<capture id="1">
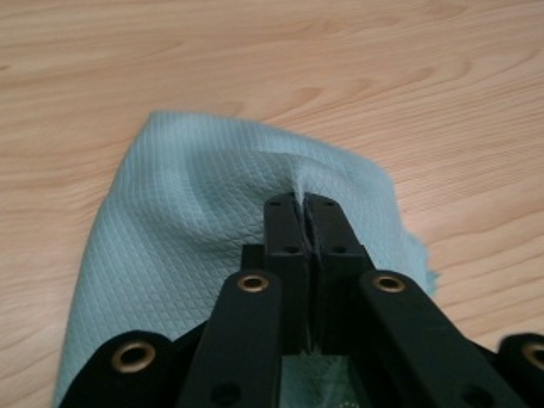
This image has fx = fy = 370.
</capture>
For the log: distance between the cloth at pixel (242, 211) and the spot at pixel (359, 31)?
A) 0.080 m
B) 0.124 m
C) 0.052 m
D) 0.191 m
D
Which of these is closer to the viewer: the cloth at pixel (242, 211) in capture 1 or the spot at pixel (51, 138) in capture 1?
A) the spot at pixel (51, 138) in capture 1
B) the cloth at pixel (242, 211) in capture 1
B
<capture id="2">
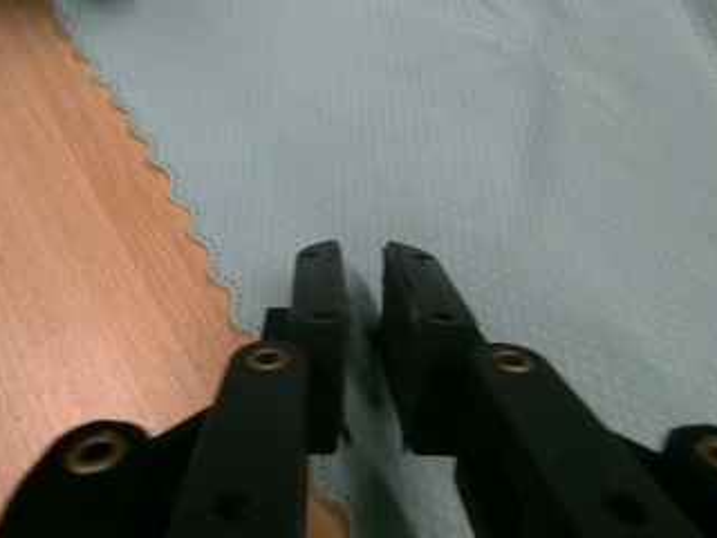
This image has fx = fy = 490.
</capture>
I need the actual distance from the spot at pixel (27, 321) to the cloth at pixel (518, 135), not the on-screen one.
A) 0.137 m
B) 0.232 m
A
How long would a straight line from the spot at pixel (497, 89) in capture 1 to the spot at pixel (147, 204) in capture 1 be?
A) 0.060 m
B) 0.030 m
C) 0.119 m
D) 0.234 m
D
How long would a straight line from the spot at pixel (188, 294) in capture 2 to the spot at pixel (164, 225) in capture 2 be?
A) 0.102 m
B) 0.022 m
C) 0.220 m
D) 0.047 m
B
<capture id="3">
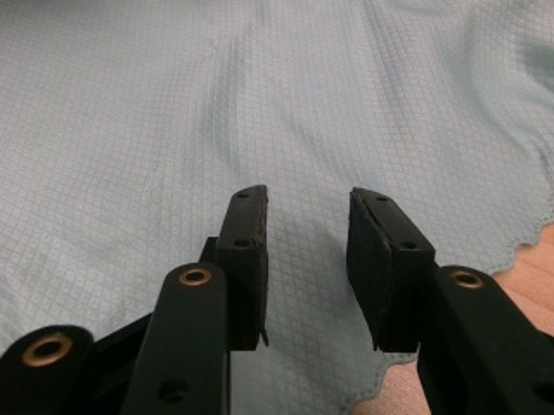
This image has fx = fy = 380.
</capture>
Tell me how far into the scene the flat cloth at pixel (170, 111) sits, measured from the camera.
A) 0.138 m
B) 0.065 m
A
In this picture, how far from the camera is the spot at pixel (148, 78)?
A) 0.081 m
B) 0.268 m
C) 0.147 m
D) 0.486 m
C
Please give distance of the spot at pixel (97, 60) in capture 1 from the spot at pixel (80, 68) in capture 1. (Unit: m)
0.012 m.
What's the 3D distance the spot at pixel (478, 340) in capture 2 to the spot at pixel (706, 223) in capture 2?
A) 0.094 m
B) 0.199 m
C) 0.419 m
A
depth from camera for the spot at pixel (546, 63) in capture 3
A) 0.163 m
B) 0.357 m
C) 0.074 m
A
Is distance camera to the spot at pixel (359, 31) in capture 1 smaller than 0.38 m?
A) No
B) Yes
B
